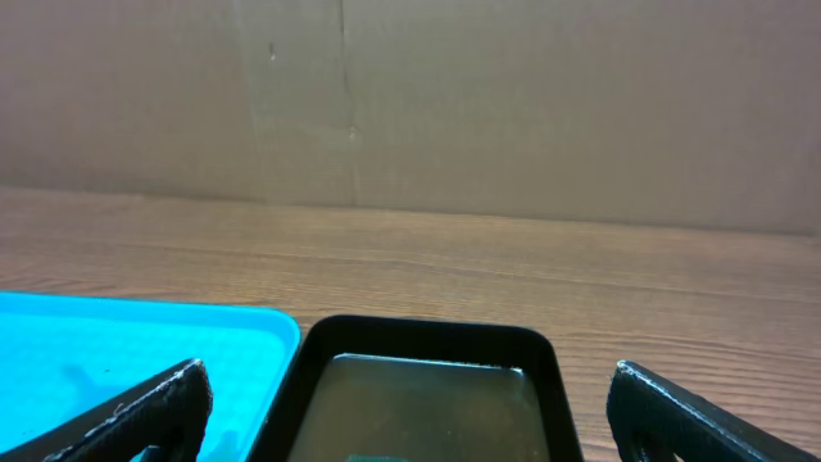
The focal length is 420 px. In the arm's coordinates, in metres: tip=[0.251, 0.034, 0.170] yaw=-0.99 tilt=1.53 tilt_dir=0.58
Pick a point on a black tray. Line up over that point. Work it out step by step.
Black tray: at (430, 339)
Where the gripper would land: below the image
Gap right in the image ≈ 0.019 m
Gap up in the image ≈ 0.195 m
Image right, in the arm's axes = (cos(yaw), sin(yaw)) = (cos(-0.99), sin(-0.99)) = (0.549, -0.836)
Image up, in the arm's axes = (-sin(yaw), cos(yaw)) = (0.836, 0.549)
Move = gap right × image right + gap up × image up = 0.019 × (0.549, -0.836) + 0.195 × (0.836, 0.549) = (0.173, 0.091) m
Target = tip + move = (0.251, 0.034) + (0.173, 0.091) = (0.424, 0.125) m
Distance to move = √(0.173² + 0.091²) = 0.195 m
Already lined up (within 0.02 m)? 0.195 ≥ 0.02, so no
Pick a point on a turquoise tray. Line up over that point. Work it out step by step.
Turquoise tray: at (130, 339)
Where the gripper would land: below the image
Gap right in the image ≈ -0.252 m
Gap up in the image ≈ 0.219 m
Image right, in the arm's axes = (cos(yaw), sin(yaw)) = (cos(-0.99), sin(-0.99)) = (0.549, -0.836)
Image up, in the arm's axes = (-sin(yaw), cos(yaw)) = (0.836, 0.549)
Move = gap right × image right + gap up × image up = -0.252 × (0.549, -0.836) + 0.219 × (0.836, 0.549) = (0.045, 0.331) m
Target = tip + move = (0.251, 0.034) + (0.045, 0.331) = (0.296, 0.365) m
Distance to move = √(0.045² + 0.331²) = 0.334 m
Already lined up (within 0.02 m)? 0.334 ≥ 0.02, so no
